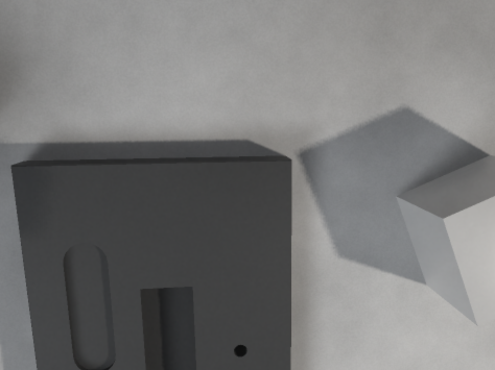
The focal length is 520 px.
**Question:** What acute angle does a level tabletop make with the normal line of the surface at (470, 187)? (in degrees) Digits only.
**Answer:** 0

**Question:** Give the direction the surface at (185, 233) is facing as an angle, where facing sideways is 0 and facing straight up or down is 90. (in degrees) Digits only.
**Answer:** 90

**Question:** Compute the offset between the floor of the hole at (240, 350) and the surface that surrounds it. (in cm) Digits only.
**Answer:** 1

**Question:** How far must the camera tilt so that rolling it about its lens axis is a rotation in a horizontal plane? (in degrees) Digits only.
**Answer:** 10

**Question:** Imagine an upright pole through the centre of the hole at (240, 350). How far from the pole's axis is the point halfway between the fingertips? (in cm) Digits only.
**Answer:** 3

